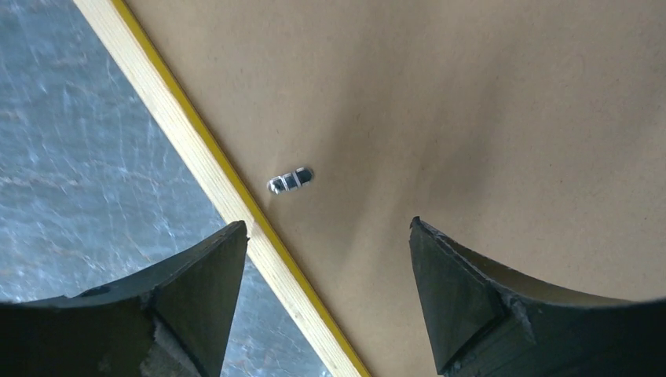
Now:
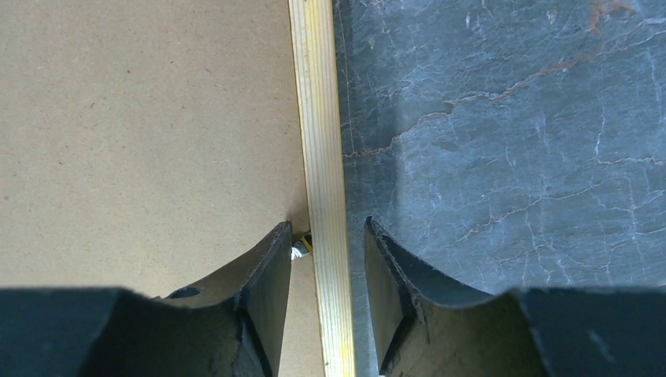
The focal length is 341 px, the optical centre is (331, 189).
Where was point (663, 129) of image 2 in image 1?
out of view
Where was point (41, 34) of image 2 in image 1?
out of view
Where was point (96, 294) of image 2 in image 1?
on the gripper
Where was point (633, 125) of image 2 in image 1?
out of view
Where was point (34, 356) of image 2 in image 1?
on the gripper
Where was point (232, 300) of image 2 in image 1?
on the gripper
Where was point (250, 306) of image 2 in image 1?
on the gripper
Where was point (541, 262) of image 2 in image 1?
hidden
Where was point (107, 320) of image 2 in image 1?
on the gripper
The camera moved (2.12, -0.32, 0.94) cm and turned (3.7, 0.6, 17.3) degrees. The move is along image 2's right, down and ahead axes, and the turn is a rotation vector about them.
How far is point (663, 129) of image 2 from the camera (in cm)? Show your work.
Same point in image 1: out of view, so can't triangulate
Estimated depth ≈ 14.6 cm
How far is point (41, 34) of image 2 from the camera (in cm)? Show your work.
Same point in image 1: out of view, so can't triangulate
Estimated depth ≈ 13.5 cm
